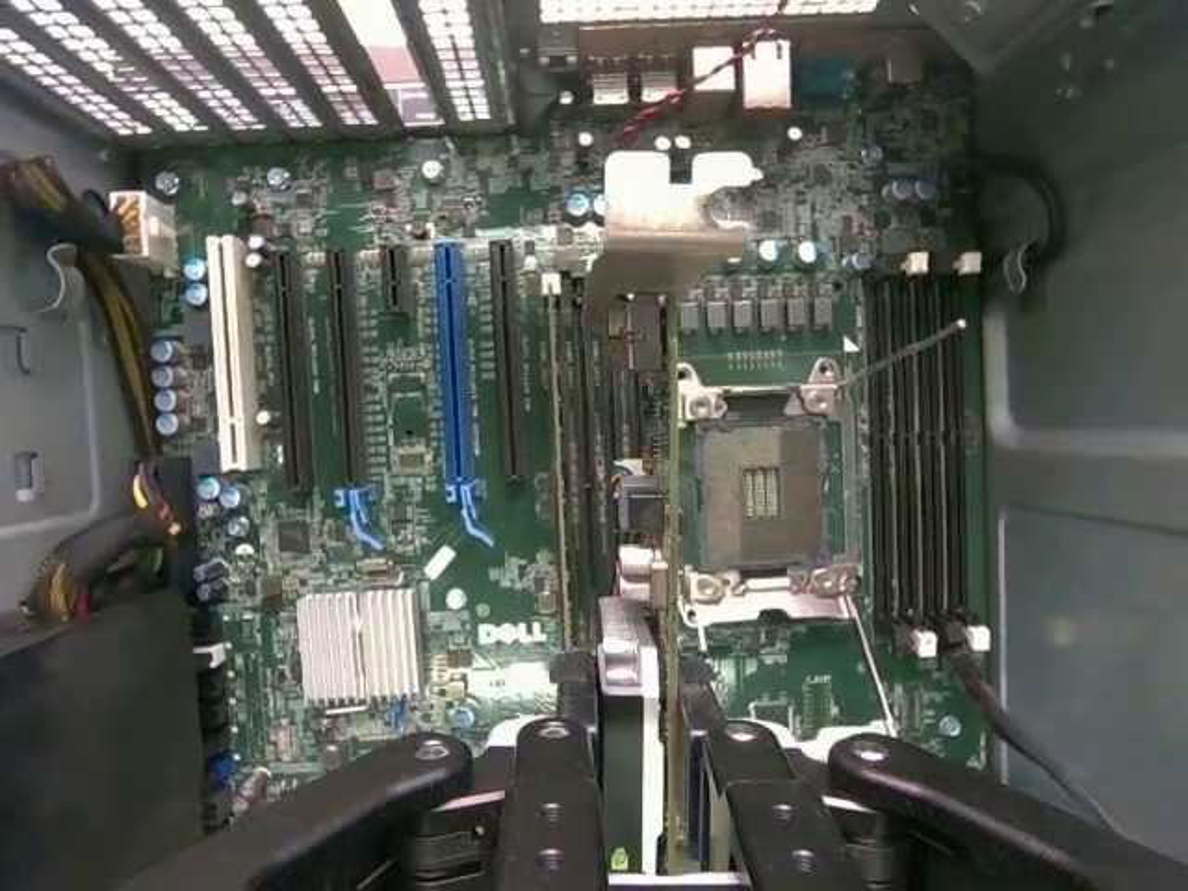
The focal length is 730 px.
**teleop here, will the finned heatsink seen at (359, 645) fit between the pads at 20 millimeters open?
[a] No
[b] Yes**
a

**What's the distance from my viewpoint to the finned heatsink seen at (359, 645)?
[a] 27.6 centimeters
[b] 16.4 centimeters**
a

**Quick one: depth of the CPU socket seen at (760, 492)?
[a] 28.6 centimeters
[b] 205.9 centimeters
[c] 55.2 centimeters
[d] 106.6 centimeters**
a

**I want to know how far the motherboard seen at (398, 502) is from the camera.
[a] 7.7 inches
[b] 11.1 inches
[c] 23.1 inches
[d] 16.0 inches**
b

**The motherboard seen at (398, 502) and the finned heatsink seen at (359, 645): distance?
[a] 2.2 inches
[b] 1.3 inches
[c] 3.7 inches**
a

